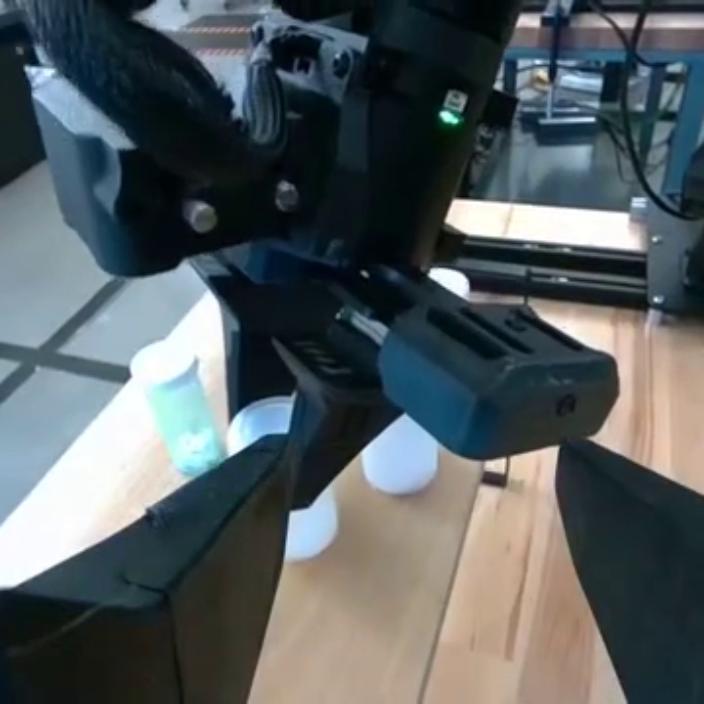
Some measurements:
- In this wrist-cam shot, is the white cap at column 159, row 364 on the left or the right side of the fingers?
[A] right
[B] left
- [B] left
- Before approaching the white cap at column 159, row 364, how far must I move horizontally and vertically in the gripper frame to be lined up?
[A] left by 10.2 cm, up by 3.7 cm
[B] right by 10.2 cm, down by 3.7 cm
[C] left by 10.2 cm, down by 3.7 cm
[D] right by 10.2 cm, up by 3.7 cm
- [C] left by 10.2 cm, down by 3.7 cm
